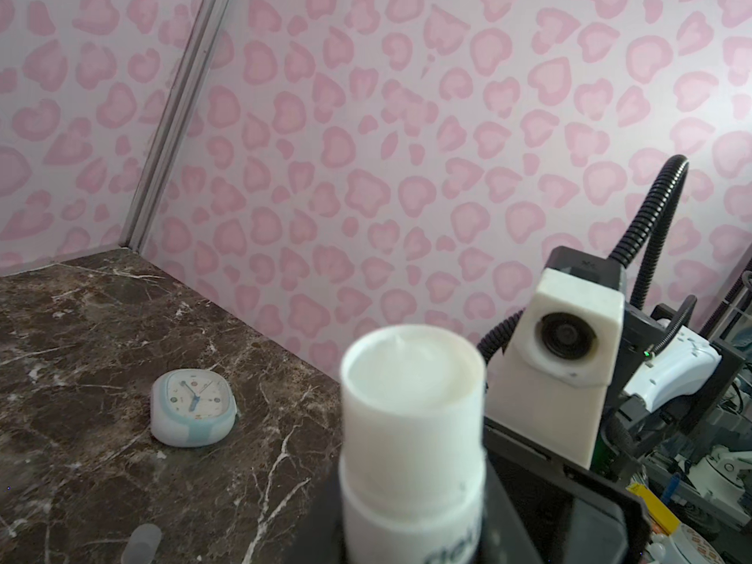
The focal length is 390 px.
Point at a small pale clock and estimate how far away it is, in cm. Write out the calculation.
Pixel: (194, 410)
Edge pixels: (194, 369), (194, 446)
Span in pixels = 446 − 369 = 77 px
Physical span ≈ 9.6 cm
Distance from the camera = focal length × physical span ÷ span in pixels = 390 × 9.6 ÷ 77 = 48.6 cm
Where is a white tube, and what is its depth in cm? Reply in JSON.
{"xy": [413, 369], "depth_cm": 6.0}
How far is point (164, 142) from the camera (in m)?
0.727
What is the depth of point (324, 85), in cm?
70.6
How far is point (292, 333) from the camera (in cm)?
79.5
